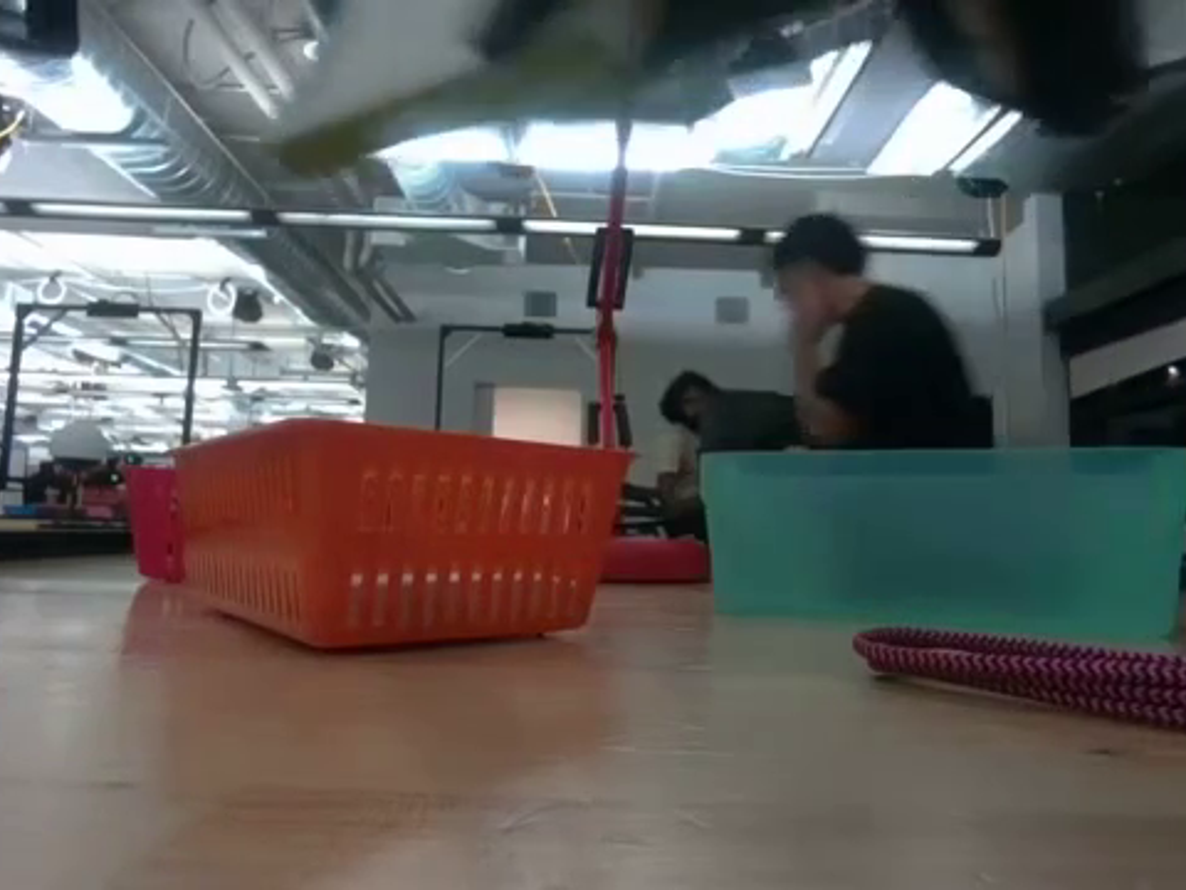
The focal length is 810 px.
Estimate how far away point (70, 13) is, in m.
0.307
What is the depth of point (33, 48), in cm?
29.8
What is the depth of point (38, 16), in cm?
31.2
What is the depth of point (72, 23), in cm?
30.8
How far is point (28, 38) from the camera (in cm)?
29.6
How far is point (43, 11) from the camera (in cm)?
31.3
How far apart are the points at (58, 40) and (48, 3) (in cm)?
2.1
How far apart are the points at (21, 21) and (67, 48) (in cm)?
2.0
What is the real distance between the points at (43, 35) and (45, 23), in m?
0.020
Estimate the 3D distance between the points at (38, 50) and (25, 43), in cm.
0.5
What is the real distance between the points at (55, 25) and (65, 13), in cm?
0.8
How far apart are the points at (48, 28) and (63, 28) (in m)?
0.009
